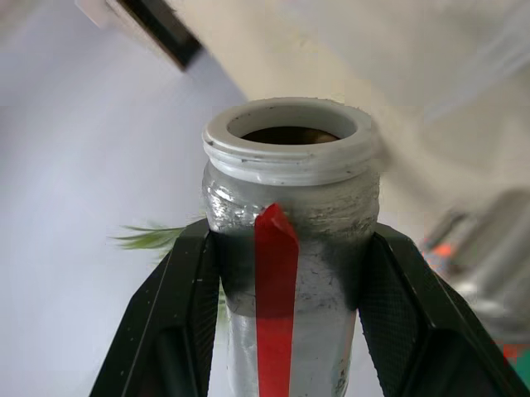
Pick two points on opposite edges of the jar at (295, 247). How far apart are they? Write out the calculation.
Actual span: about 3.6 cm
Edge pixels: (215, 247), (364, 247)
Span in pixels = 364 - 215 = 149 px
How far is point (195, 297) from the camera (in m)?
0.064
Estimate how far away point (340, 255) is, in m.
0.074
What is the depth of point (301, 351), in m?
0.088
